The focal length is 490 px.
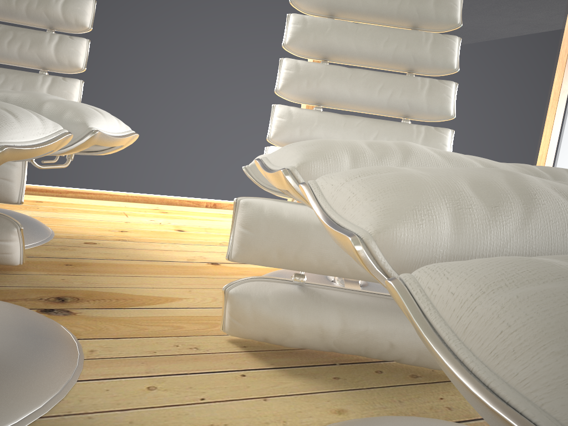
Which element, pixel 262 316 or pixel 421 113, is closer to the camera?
pixel 262 316

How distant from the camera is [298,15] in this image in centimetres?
157

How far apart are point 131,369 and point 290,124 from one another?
34.1 inches

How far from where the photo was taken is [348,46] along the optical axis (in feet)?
5.07

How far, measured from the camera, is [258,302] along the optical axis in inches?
36.7

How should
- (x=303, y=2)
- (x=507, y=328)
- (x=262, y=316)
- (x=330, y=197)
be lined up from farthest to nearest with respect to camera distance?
(x=303, y=2), (x=262, y=316), (x=330, y=197), (x=507, y=328)

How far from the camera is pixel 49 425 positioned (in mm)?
660

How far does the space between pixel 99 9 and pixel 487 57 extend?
2.31 m

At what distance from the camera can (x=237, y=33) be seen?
2.49 m

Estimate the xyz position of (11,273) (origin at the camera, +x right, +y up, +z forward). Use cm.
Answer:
(-67, -18, 120)

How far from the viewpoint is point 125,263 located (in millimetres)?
1413

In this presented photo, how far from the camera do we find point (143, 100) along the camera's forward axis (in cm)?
237

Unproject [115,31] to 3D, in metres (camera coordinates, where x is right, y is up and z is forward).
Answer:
(-0.78, 0.77, 2.27)

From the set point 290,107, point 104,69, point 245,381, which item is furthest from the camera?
point 104,69

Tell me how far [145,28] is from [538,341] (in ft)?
7.93

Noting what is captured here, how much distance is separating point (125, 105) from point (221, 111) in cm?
47

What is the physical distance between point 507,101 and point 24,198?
2.90m

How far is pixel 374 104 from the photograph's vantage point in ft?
4.99

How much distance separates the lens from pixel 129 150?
2383 mm

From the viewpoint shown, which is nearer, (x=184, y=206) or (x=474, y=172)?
(x=474, y=172)

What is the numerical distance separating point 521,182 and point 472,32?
120 inches

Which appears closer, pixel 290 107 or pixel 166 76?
pixel 290 107

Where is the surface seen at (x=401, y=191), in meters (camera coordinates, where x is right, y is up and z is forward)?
(0.08, 0.00, 0.32)
